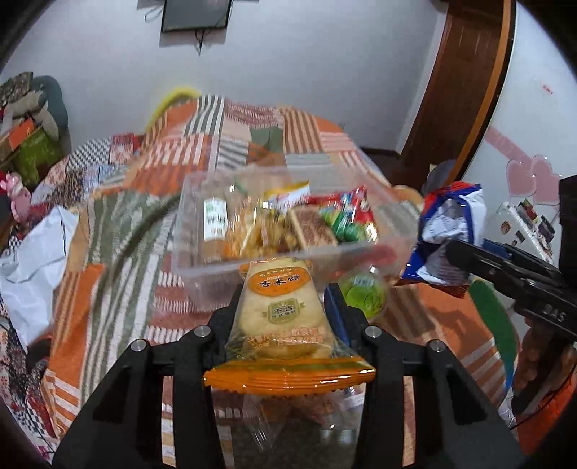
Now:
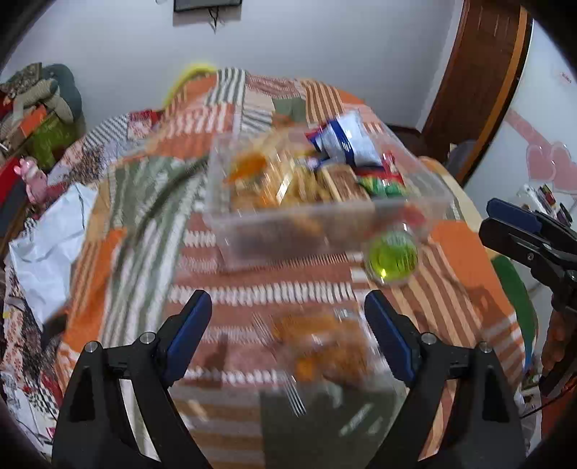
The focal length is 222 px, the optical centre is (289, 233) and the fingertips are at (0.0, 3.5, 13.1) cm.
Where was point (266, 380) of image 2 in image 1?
[236, 416]
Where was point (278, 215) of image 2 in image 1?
[240, 265]
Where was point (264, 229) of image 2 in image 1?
[227, 277]
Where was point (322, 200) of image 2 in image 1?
[287, 244]
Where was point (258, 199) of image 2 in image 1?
[222, 247]
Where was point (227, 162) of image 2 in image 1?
[198, 201]
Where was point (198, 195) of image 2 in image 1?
[172, 234]
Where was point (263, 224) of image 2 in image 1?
[226, 274]
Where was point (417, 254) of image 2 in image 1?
[385, 293]
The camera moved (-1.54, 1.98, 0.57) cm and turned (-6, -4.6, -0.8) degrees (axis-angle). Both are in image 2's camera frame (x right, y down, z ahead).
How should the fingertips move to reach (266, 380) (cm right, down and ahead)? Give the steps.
In image 1: (236, 416)
Lens distortion: too large to triangulate
Estimated depth ≈ 13.8 cm
Right of the camera ≈ -1.7 cm
Down from the camera ≈ 11.0 cm
Offset = (right, down, depth) - fingertips = (-1.7, 11.0, 13.8) - (0.0, 3.5, 13.1) = (-1.7, 7.5, 0.7) cm
Is that point where the fingertips would close? no
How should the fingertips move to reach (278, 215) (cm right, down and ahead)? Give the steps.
In image 1: (240, 265)
Lens distortion: small
Corrected for the turn = (240, 265) rotated by (6, 4.6, 0.8) degrees = (259, 241)
Disparity in y = 241 - 215 = 26 px
Pixels from centre = 241 - 233 = 8 px
Depth = (focal length * move down - pixels from centre * move ahead) / disparity = (222 * 1.98 - 8 * 0.57) / 26 = (439.56 - 4.56) / 26 = 435 / 26 = 16.7 cm
Right of the camera = (x - centre x) * depth / focal length = (278 - 289) * 16.7 / 222 = -0.8 cm
Down from the camera = (y - centre y) * depth / focal length = (215 - 233) * 16.7 / 222 = -1.4 cm
Offset = (right, down, depth) - fingertips = (-0.8, -1.4, 16.7) - (0.0, 3.5, 13.1) = (-0.8, -4.9, 3.6) cm
Is that point where the fingertips would close? no
